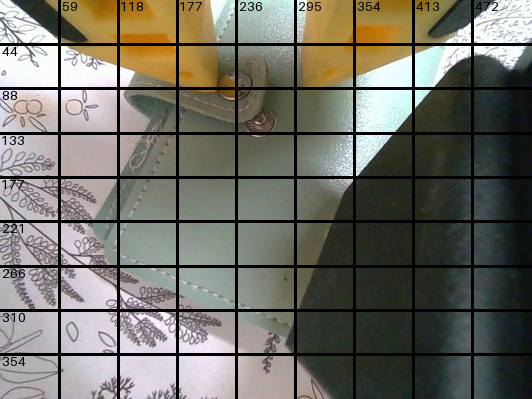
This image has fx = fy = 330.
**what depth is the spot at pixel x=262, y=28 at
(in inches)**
4

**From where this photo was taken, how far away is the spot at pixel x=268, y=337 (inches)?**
4

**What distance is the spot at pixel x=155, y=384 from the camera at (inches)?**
4

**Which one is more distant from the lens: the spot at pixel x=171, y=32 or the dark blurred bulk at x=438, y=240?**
spot at pixel x=171, y=32

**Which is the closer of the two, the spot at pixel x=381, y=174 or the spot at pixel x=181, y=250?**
spot at pixel x=381, y=174

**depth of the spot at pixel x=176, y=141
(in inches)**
4

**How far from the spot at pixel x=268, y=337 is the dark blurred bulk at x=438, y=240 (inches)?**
3

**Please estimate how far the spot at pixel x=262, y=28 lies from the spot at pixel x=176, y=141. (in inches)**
2

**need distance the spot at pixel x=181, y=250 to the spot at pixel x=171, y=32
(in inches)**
2

